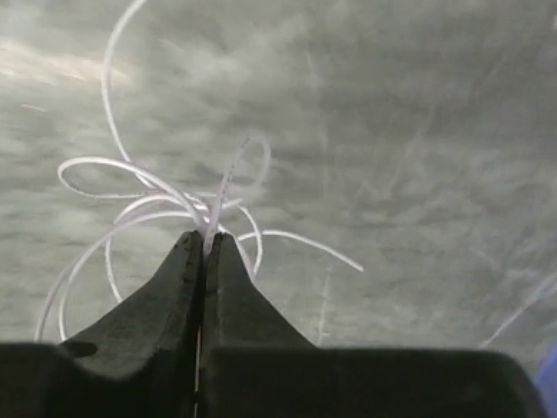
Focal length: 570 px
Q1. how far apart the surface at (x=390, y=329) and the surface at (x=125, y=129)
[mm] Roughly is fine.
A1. around 143 mm

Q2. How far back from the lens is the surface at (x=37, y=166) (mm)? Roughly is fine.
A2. around 209 mm

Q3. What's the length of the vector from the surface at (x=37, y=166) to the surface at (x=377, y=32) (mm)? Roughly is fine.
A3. around 134 mm

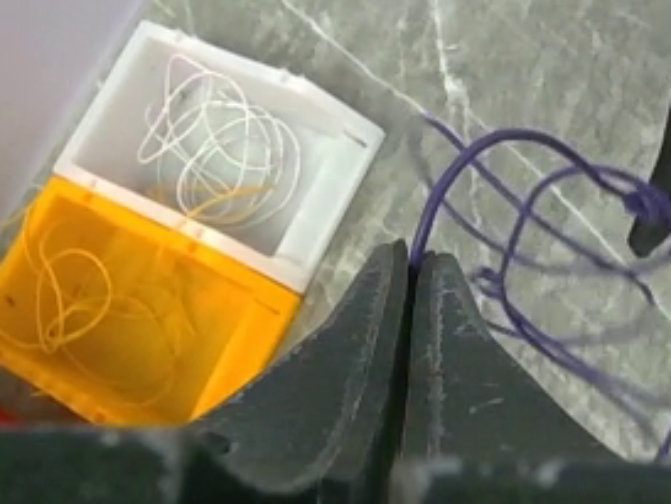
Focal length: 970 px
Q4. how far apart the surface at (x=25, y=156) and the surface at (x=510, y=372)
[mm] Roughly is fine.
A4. around 720 mm

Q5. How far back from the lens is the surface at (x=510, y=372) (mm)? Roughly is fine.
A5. around 94 mm

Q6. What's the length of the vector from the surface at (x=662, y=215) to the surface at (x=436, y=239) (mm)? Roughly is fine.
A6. around 323 mm

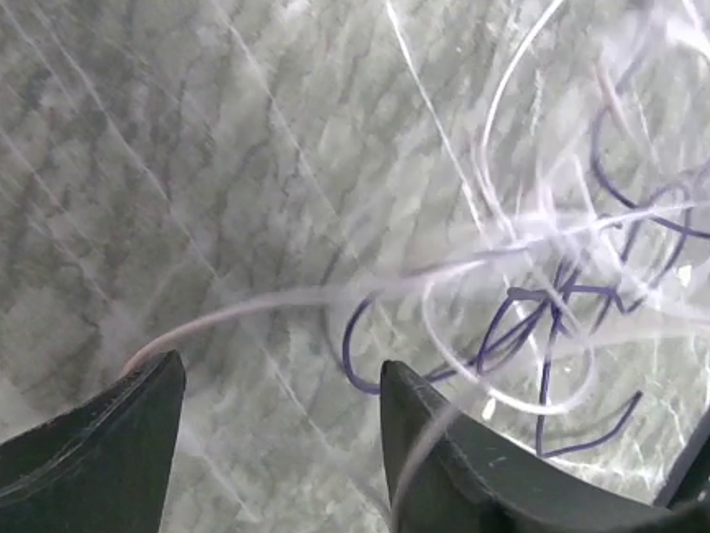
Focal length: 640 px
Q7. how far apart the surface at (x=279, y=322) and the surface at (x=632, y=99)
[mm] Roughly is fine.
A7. around 142 mm

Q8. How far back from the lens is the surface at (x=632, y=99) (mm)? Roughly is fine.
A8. around 222 mm

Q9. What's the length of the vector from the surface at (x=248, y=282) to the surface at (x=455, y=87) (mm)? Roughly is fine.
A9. around 78 mm

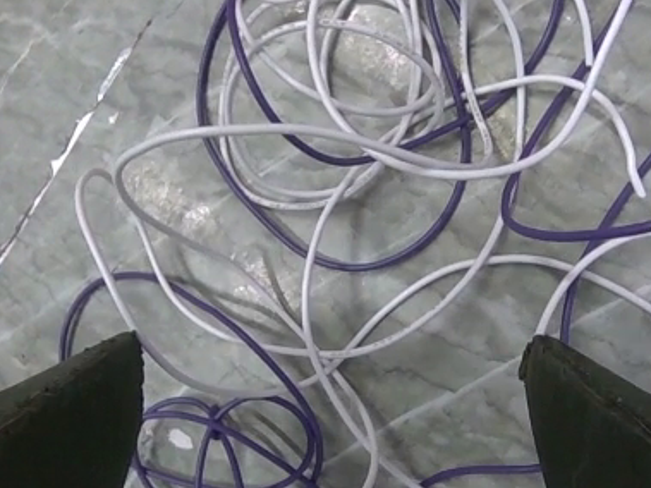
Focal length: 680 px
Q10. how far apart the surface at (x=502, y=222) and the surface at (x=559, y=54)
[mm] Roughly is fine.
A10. around 43 mm

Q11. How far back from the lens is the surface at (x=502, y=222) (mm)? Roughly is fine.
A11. around 164 mm

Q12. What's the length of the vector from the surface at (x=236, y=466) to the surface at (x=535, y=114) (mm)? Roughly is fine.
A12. around 118 mm

